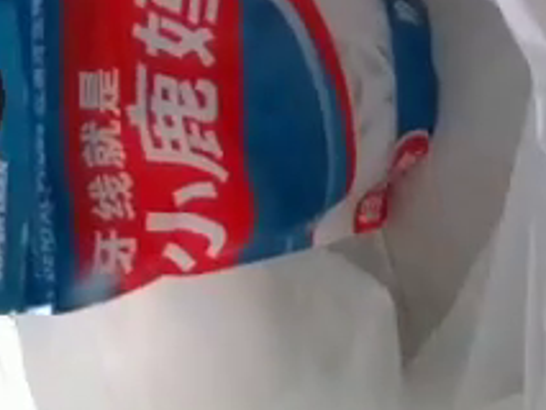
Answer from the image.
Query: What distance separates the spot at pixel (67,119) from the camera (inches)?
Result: 9.0 in.
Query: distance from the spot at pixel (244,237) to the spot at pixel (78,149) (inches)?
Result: 2.4 in.
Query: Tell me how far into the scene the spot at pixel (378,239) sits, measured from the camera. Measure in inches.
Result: 12.3 in.
